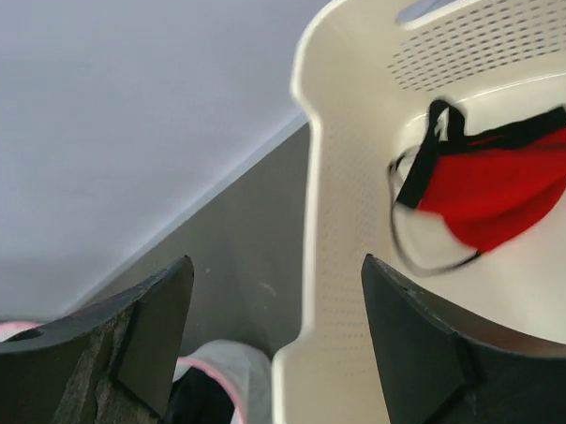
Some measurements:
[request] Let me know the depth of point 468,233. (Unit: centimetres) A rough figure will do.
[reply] 35cm.
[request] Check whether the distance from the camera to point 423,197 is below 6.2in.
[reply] No.
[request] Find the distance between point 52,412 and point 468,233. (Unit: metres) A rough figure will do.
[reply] 0.36m.
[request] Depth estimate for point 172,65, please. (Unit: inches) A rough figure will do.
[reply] 18in.
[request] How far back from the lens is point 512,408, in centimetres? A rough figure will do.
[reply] 6cm.
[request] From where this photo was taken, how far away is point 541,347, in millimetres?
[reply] 65mm.
